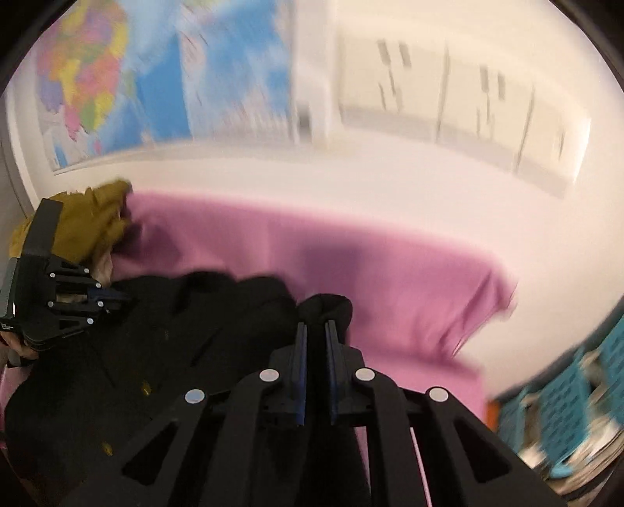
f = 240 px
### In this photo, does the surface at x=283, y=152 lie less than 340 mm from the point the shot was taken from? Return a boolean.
True

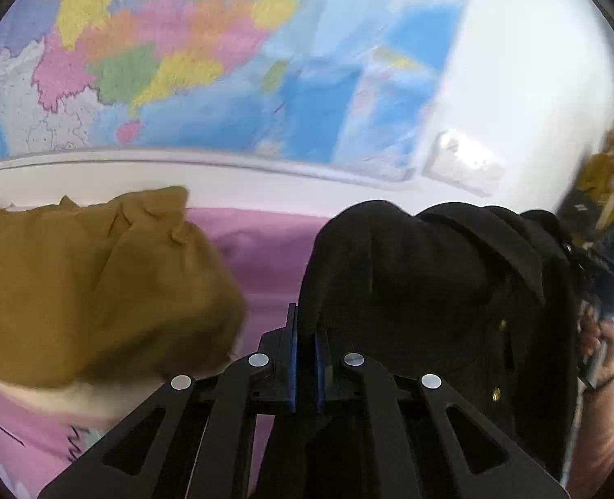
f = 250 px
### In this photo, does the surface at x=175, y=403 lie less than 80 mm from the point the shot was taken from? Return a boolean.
True

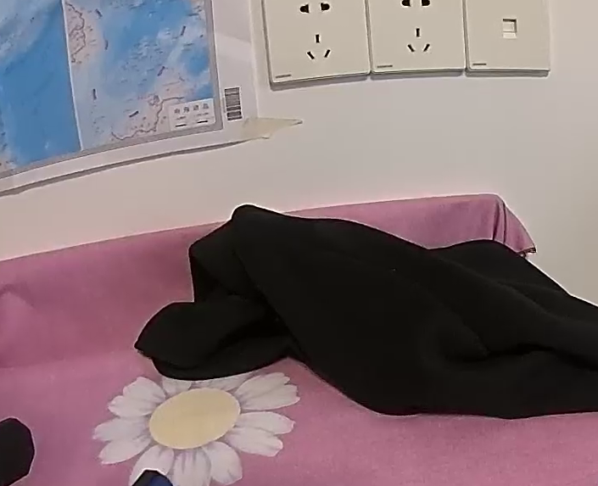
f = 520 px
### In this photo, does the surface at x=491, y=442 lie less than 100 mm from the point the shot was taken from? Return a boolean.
False

